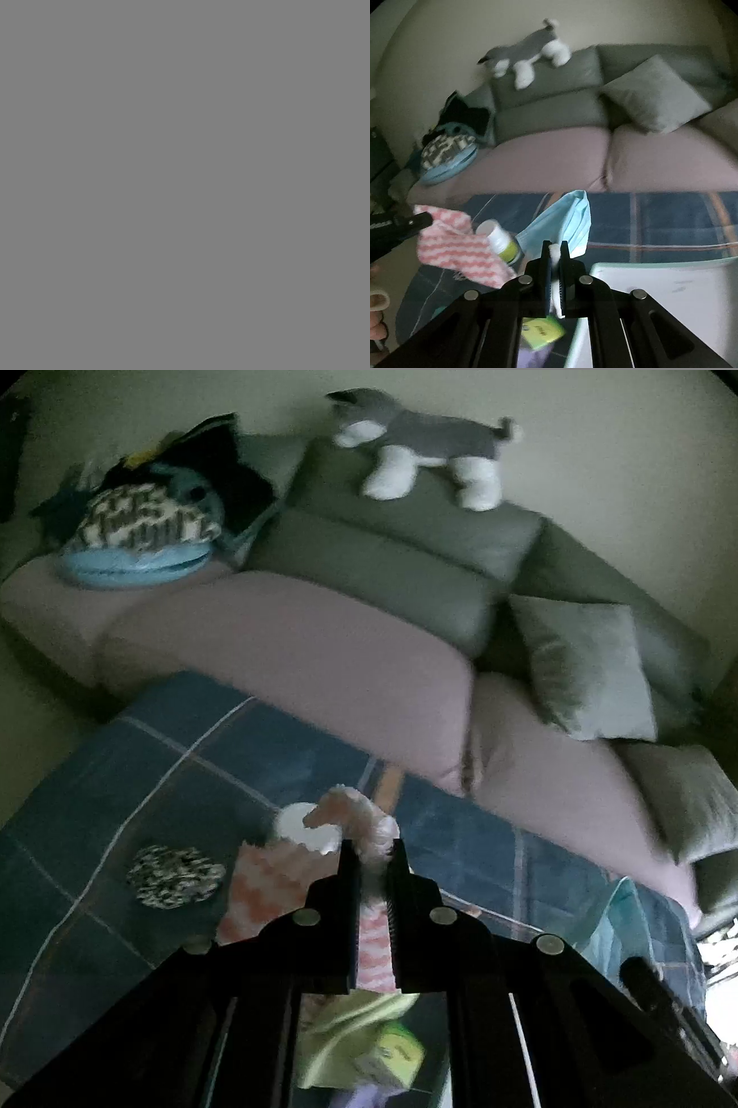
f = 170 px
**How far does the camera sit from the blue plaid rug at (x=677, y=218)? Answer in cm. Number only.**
29.5

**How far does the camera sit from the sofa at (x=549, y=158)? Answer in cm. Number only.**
68.8

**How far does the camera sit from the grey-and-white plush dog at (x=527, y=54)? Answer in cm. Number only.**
88.0

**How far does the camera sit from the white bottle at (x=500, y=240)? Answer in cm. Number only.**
30.6

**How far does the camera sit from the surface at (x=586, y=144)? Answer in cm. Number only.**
72.6

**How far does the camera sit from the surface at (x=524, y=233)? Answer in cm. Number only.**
15.2

